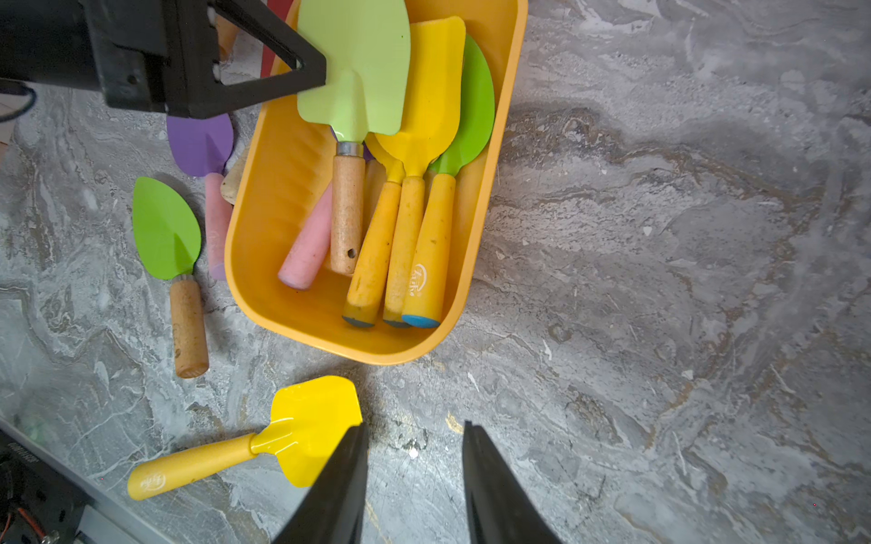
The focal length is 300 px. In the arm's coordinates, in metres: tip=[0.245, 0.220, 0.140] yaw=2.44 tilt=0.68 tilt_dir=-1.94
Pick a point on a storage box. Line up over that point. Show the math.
Storage box: at (263, 187)
Where the gripper would land: (466, 375)
Gap right in the image ≈ -0.134 m
Gap up in the image ≈ 0.123 m
Image right, in the arm's axes = (cos(yaw), sin(yaw)) = (cos(2.44), sin(2.44)) = (-0.764, 0.645)
Image up, in the arm's axes = (-sin(yaw), cos(yaw)) = (-0.645, -0.764)
Move = gap right · image right + gap up · image up = -0.134 · (-0.764, 0.645) + 0.123 · (-0.645, -0.764) = (0.023, -0.180) m
Goal = tip + move = (0.245, 0.220) + (0.023, -0.180) = (0.268, 0.040) m
Distance to move = √(0.023² + (-0.180)²) = 0.181 m
Already lined up (within 0.02 m)? 0.181 ≥ 0.02, so no
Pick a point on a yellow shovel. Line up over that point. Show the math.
Yellow shovel: at (306, 429)
Where the gripper would land: (466, 375)
Gap right in the image ≈ -0.127 m
Gap up in the image ≈ -0.043 m
Image right, in the arm's axes = (cos(yaw), sin(yaw)) = (cos(2.44), sin(2.44)) = (-0.764, 0.645)
Image up, in the arm's axes = (-sin(yaw), cos(yaw)) = (-0.645, -0.764)
Move = gap right · image right + gap up · image up = -0.127 · (-0.764, 0.645) + (-0.043) · (-0.645, -0.764) = (0.125, -0.049) m
Goal = tip + move = (0.245, 0.220) + (0.125, -0.049) = (0.370, 0.171) m
Distance to move = √(0.125² + (-0.049)²) = 0.134 m
Already lined up (within 0.02 m)? 0.134 ≥ 0.02, so no
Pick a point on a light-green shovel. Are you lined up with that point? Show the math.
Light-green shovel: at (358, 60)
Where the gripper would land: (466, 375)
Gap right in the image ≈ -0.059 m
Gap up in the image ≈ 0.192 m
Image right, in the arm's axes = (cos(yaw), sin(yaw)) = (cos(2.44), sin(2.44)) = (-0.764, 0.645)
Image up, in the arm's axes = (-sin(yaw), cos(yaw)) = (-0.645, -0.764)
Move = gap right · image right + gap up · image up = -0.059 · (-0.764, 0.645) + 0.192 · (-0.645, -0.764) = (-0.079, -0.185) m
Goal = tip + move = (0.245, 0.220) + (-0.079, -0.185) = (0.166, 0.035) m
Distance to move = √((-0.079)² + (-0.185)²) = 0.201 m
Lined up (within 0.02 m)? 0.201 ≥ 0.02, so no
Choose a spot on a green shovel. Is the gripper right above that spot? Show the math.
Green shovel: at (164, 225)
Where the gripper would land: (466, 375)
Gap right in the image ≈ -0.294 m
Gap up in the image ≈ 0.122 m
Image right, in the arm's axes = (cos(yaw), sin(yaw)) = (cos(2.44), sin(2.44)) = (-0.764, 0.645)
Image up, in the arm's axes = (-sin(yaw), cos(yaw)) = (-0.645, -0.764)
Move = gap right · image right + gap up · image up = -0.294 · (-0.764, 0.645) + 0.122 · (-0.645, -0.764) = (0.146, -0.283) m
Goal = tip + move = (0.245, 0.220) + (0.146, -0.283) = (0.391, -0.063) m
Distance to move = √(0.146² + (-0.283)²) = 0.318 m
Lined up (within 0.02 m)? 0.318 ≥ 0.02, so no
